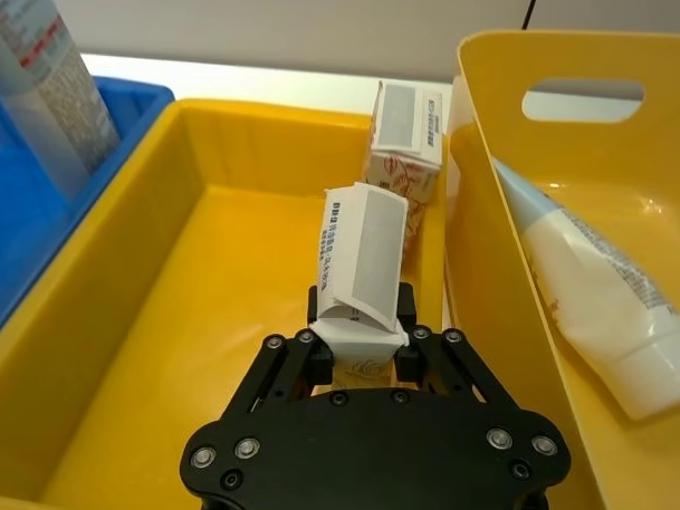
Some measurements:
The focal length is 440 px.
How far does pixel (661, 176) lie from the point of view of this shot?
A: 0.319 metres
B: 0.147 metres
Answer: A: 0.319 metres
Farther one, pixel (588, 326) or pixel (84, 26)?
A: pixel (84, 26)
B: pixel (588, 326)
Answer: A: pixel (84, 26)
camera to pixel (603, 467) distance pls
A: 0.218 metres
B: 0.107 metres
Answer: A: 0.218 metres
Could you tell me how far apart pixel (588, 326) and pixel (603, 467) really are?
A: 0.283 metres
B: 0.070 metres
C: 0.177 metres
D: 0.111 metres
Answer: B: 0.070 metres
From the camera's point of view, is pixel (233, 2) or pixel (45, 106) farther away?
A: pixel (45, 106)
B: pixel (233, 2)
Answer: B: pixel (233, 2)
